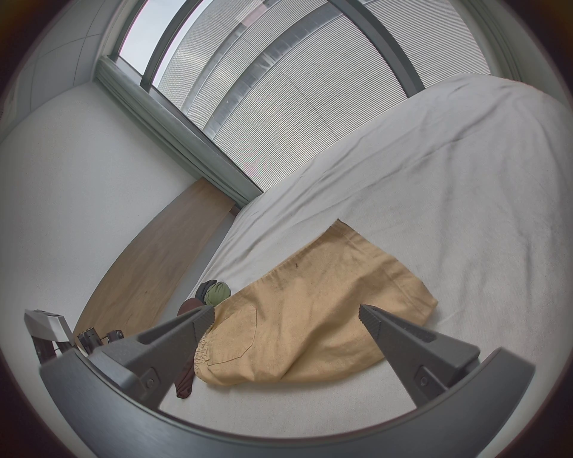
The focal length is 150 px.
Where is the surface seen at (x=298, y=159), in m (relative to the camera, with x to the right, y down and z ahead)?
(0.091, -0.516, 1.097)

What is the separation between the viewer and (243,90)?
0.83 metres

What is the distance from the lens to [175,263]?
83.2 centimetres

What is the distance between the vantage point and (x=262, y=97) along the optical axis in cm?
85.1

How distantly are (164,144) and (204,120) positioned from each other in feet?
1.41

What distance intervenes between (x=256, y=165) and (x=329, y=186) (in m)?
0.89

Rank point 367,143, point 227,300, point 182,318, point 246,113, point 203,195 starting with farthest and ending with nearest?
point 203,195, point 246,113, point 367,143, point 227,300, point 182,318

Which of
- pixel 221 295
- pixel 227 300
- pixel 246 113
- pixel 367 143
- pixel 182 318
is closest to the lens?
pixel 182 318

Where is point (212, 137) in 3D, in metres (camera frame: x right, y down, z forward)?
(-0.612, -0.764, 1.104)

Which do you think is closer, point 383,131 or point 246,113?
point 383,131

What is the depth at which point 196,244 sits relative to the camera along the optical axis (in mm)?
987

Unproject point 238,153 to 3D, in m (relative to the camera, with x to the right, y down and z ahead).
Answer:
(-0.387, -0.618, 1.164)

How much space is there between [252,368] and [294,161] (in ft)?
3.88

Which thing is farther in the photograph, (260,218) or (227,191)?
(227,191)

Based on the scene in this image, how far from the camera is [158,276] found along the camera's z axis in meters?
0.73

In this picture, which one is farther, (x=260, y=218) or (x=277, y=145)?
(x=277, y=145)

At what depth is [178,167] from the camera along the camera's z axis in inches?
45.62

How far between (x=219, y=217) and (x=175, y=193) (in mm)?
421

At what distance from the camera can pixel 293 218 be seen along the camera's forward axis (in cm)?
51.5

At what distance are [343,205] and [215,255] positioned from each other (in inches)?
33.34

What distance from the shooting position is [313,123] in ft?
2.99

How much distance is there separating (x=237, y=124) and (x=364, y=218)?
1174mm

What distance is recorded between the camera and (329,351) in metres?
0.15
